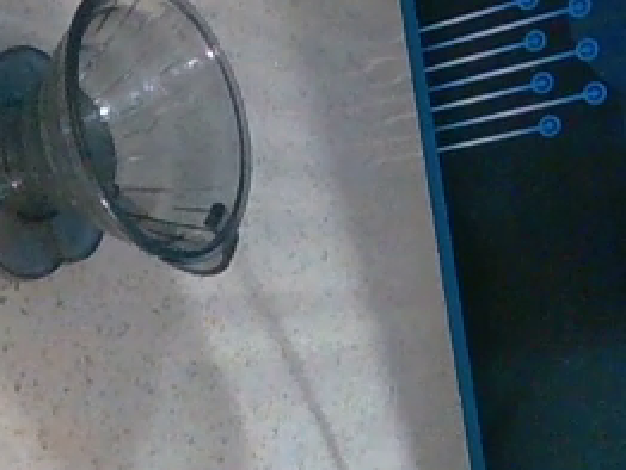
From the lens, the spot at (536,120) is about 80.8 centimeters away.
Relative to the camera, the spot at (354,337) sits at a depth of 62.2 centimeters.
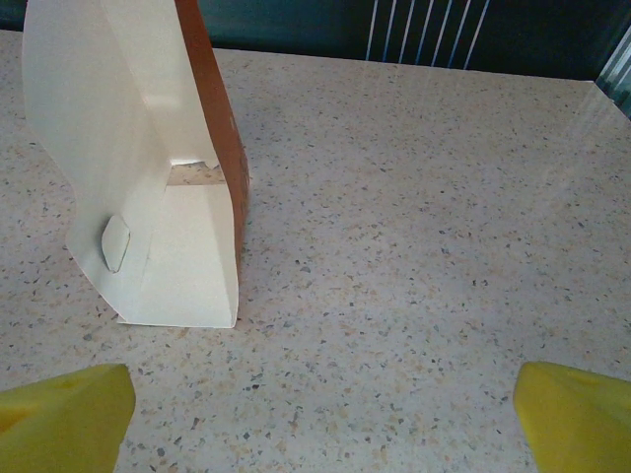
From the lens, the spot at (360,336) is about 19.0 centimeters away.
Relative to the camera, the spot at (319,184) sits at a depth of 26.3 centimeters.
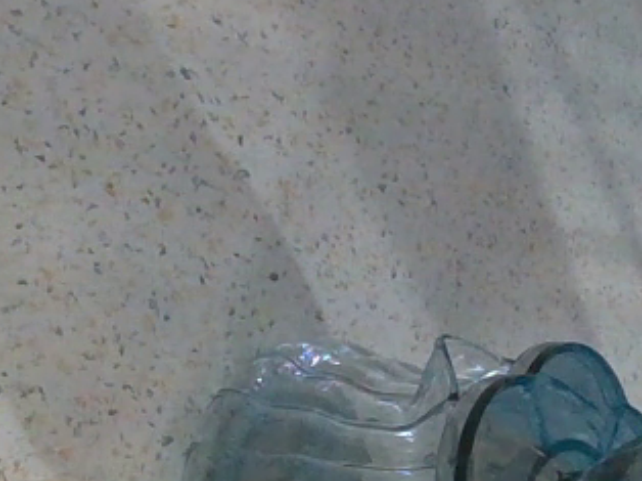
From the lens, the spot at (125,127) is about 24.4 centimeters away.
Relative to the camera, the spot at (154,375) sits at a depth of 23.5 centimeters.
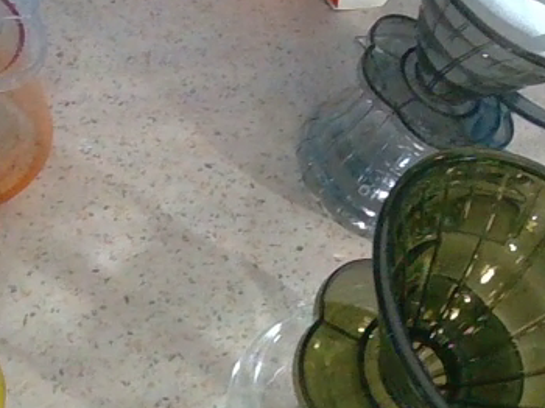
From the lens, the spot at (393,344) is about 15.4 centimeters away.
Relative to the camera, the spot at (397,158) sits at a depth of 32.2 centimeters.
